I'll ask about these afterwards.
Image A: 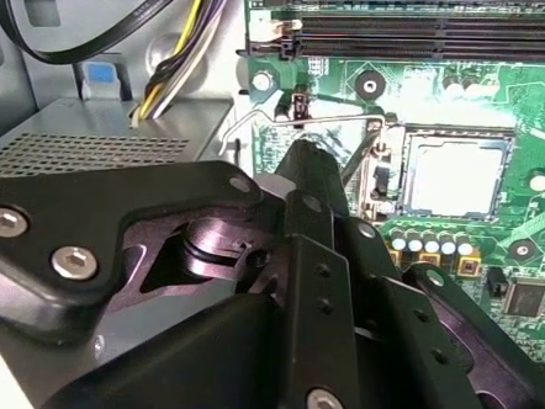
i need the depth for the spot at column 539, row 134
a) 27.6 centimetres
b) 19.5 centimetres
b
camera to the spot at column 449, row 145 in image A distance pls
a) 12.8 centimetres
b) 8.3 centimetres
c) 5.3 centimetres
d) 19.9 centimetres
d
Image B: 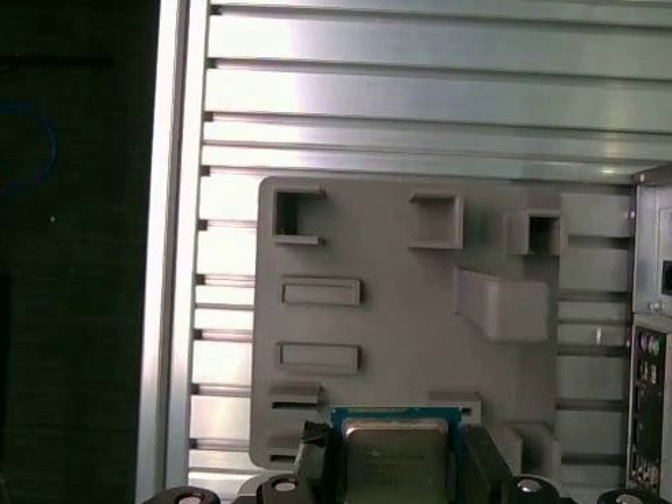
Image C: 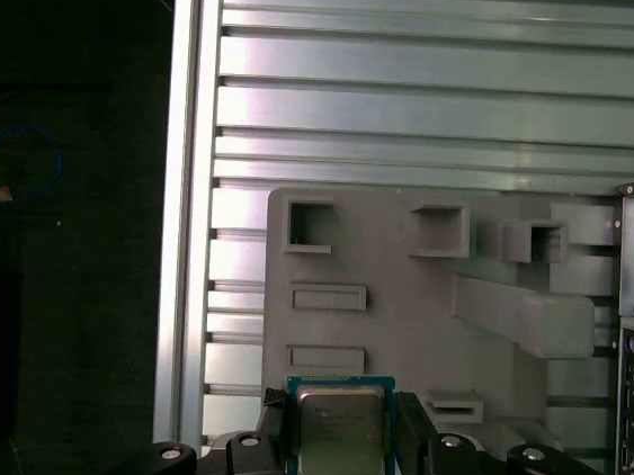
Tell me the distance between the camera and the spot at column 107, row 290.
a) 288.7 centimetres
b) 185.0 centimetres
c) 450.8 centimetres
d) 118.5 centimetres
d
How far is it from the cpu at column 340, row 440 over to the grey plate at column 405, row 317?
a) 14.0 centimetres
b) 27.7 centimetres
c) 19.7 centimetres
c
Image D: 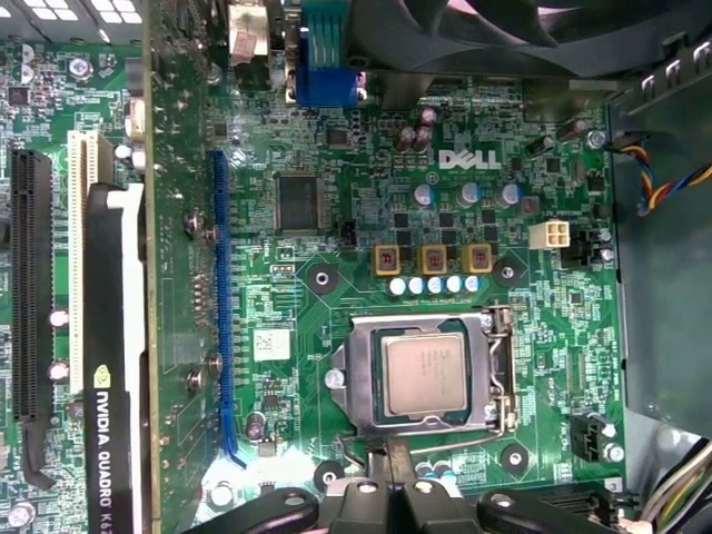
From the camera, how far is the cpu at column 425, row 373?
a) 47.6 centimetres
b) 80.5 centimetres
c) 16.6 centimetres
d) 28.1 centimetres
c
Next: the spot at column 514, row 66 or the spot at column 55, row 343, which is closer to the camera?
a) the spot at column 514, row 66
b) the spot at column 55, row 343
a
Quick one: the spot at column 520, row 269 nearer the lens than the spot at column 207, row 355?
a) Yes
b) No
b
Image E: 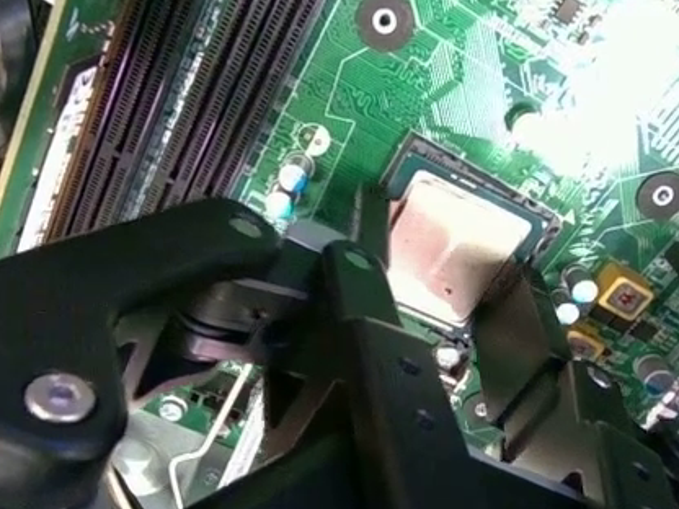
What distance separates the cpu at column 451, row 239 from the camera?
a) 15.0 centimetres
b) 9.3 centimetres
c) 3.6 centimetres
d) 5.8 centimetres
a
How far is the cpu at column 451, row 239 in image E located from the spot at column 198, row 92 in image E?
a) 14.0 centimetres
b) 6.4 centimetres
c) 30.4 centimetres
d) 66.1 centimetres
b
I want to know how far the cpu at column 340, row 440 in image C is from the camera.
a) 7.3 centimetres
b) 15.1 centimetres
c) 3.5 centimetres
b
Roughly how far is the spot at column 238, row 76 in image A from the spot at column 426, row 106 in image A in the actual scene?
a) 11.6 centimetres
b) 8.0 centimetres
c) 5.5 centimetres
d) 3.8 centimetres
b
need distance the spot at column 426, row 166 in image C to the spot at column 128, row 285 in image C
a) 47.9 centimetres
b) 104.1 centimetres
b
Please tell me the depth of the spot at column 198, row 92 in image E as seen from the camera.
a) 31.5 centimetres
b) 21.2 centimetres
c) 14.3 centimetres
c
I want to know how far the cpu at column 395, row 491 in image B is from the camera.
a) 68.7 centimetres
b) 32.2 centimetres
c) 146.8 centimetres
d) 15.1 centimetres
d
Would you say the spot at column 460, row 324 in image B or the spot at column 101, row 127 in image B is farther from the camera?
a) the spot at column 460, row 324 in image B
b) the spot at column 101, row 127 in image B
b
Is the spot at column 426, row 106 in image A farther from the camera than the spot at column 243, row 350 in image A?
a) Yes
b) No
a
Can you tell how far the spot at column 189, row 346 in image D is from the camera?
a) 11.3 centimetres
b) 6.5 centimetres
a
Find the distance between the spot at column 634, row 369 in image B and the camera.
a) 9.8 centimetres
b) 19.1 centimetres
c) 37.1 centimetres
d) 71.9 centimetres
c
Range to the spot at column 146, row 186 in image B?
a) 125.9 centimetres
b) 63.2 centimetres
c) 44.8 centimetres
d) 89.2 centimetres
a
